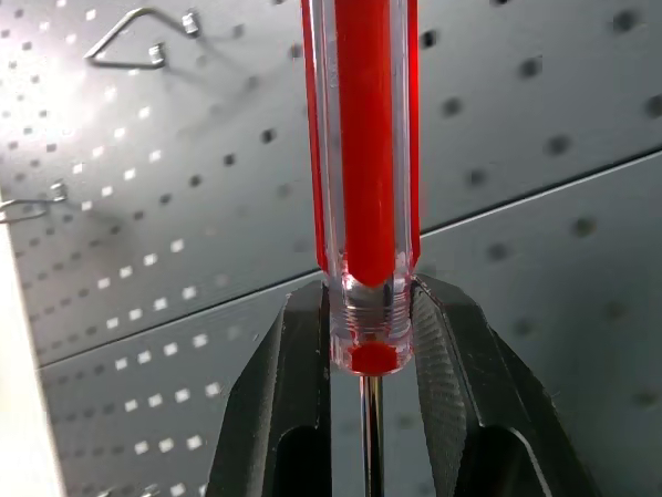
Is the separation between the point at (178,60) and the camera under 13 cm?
Nope.

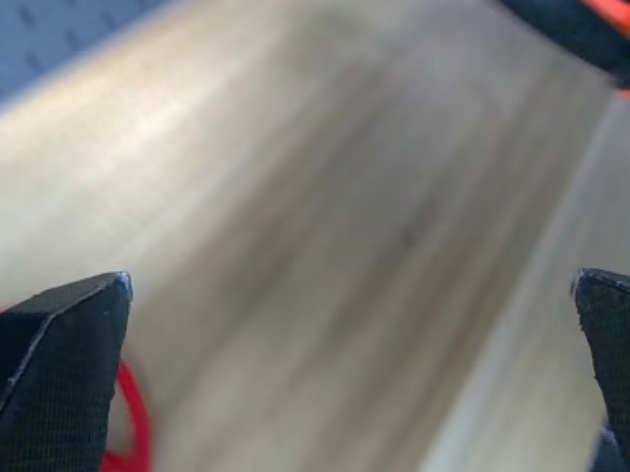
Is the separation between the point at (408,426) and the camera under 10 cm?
Nope.

